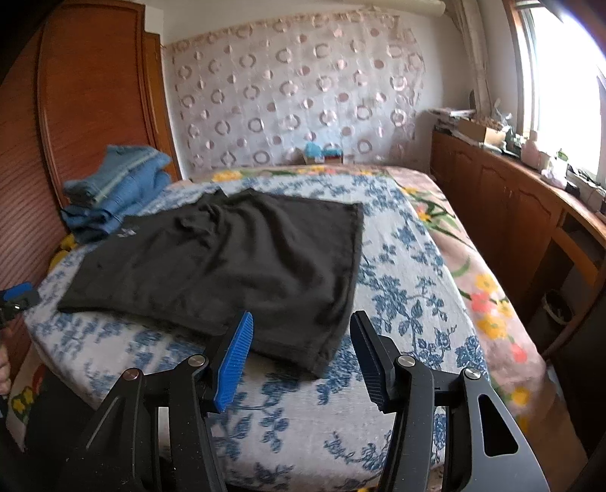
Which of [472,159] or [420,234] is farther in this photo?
[472,159]

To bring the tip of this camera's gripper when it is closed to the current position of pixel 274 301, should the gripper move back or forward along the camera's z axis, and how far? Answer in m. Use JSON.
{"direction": "forward", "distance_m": 0.076}

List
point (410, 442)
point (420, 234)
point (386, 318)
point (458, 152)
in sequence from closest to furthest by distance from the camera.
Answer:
1. point (410, 442)
2. point (386, 318)
3. point (420, 234)
4. point (458, 152)

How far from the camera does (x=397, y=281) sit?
0.716ft

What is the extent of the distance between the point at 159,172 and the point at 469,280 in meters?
0.826

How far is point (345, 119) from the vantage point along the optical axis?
163.1 cm

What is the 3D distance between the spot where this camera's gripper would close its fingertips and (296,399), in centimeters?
5.9

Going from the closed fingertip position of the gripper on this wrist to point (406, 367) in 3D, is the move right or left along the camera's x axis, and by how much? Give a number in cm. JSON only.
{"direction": "right", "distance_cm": 3.6}

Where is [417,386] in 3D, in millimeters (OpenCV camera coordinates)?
(37, 40, 61)

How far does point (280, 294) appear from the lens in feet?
0.695

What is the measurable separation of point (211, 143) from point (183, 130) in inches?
13.06

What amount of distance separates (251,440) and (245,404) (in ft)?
0.093

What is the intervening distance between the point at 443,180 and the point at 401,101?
717 mm

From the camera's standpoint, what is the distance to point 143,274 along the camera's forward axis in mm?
246

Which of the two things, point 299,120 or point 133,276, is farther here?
point 299,120

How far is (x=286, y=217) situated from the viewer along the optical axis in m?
0.322

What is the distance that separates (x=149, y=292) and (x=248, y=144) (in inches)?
75.83

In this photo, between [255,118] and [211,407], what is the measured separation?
81.08 inches

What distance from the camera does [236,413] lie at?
136 mm

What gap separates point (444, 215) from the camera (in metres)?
0.792

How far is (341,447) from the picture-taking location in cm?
11.1

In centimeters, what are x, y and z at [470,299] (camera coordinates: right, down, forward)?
(42.4, 9.6, 47.4)

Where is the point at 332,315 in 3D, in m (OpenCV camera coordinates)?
(0.026, 0.045, 0.190)

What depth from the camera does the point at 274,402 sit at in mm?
141

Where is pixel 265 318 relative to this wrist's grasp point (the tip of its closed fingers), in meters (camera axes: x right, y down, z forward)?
(-0.030, 0.011, 0.062)

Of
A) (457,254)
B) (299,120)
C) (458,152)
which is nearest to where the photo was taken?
(457,254)

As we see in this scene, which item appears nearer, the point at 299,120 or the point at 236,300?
the point at 236,300
